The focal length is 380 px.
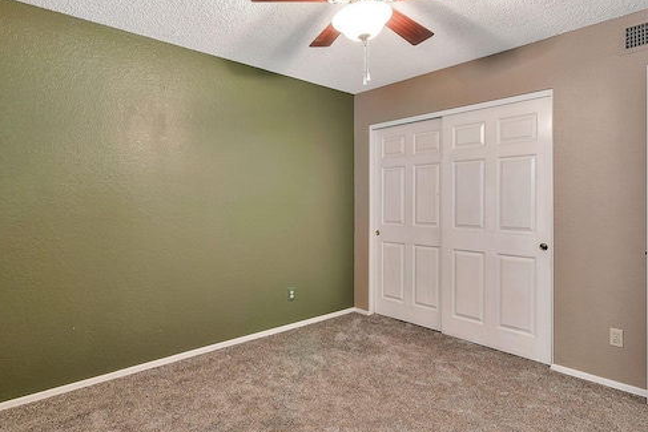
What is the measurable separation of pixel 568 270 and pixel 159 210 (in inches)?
123

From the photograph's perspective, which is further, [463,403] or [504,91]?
[504,91]

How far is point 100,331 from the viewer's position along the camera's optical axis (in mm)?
2700

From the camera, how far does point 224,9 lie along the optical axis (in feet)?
7.87

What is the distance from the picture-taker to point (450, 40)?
2833 mm

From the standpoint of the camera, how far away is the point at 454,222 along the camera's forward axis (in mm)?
3475

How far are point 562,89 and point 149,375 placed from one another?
3680 millimetres

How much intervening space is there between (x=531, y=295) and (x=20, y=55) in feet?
13.0

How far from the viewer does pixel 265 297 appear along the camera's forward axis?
11.7ft

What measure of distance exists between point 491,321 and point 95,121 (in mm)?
3450

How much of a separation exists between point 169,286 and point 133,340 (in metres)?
0.45

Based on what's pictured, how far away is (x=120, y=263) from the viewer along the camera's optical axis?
2782 millimetres

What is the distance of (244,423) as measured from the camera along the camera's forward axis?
2.18 metres

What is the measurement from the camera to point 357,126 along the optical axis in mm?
4295

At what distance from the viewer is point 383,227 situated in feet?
13.7

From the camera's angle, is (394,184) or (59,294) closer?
(59,294)

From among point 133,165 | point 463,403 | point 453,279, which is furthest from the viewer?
point 453,279

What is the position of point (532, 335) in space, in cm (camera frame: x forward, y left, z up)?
(298, -165, -94)

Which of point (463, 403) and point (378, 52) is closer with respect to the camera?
point (463, 403)

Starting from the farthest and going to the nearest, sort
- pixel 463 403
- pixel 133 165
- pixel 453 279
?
pixel 453 279
pixel 133 165
pixel 463 403

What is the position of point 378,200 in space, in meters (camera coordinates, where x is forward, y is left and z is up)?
(4.21, -0.61, 0.18)

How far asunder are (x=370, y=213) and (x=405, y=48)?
5.92 ft

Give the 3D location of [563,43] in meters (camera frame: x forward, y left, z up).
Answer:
(2.72, -1.77, 1.28)
